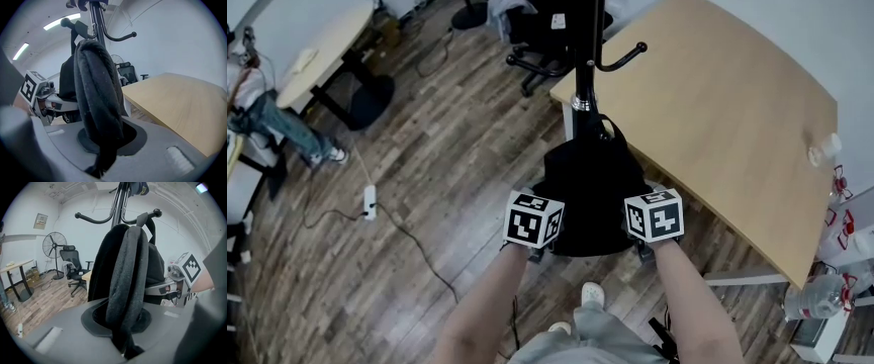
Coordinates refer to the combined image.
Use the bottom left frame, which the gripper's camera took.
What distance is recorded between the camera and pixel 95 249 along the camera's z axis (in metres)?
1.22

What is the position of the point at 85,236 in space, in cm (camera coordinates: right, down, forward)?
(-73.8, -92.3, 112.1)

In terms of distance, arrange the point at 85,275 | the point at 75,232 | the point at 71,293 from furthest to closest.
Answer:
the point at 75,232 > the point at 71,293 > the point at 85,275

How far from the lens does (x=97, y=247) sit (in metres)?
1.20

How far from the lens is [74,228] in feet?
3.46

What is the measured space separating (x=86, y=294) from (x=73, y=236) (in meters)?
1.60

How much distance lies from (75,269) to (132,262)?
1511 millimetres

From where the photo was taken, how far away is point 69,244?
121.6cm

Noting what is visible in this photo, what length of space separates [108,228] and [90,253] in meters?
0.77

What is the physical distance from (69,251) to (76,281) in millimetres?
799

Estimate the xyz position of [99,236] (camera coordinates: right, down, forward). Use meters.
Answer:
(-0.338, -0.851, 1.103)

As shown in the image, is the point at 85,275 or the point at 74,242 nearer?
the point at 85,275

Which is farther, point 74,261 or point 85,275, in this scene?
point 74,261

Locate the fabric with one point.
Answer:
(124, 267)

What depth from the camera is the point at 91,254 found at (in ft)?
4.15

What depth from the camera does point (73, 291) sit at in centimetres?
98.8

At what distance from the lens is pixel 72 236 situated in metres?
1.14

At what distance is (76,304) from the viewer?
2.662 feet
